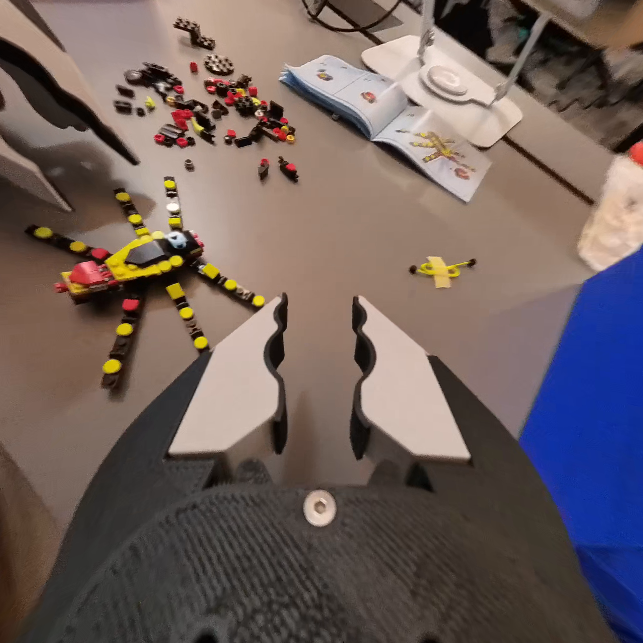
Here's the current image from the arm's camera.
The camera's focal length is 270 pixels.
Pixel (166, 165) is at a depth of 24 centimetres.
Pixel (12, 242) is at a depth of 19 centimetres.
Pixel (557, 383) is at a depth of 21 centimetres.
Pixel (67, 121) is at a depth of 20 centimetres.
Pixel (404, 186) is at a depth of 30 centimetres.
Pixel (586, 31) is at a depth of 24 centimetres.
